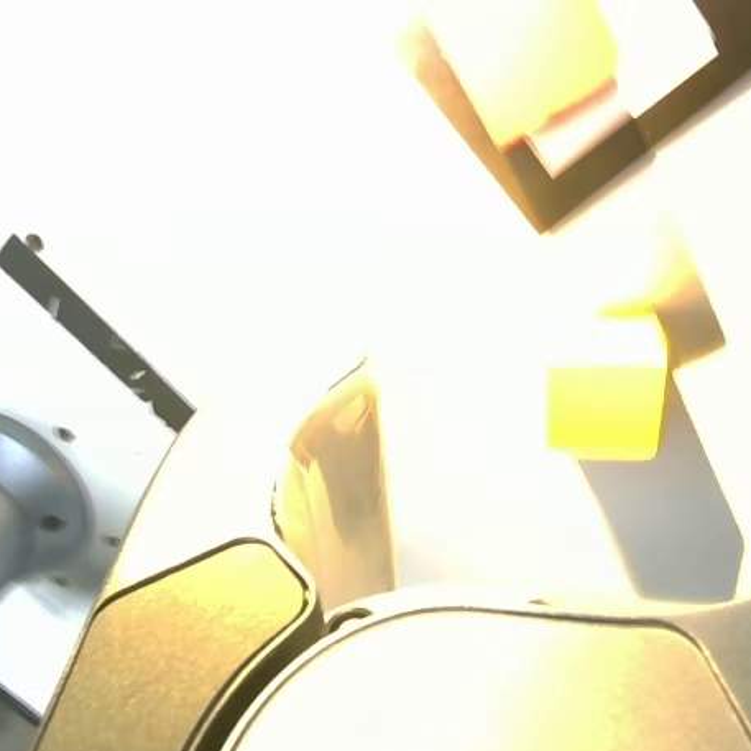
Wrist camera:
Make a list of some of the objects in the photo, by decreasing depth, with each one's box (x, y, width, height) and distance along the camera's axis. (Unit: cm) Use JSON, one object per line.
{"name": "yellow cube", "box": [547, 316, 120, 144], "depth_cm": 21.9}
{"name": "yellow cube", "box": [424, 0, 194, 148], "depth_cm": 21.3}

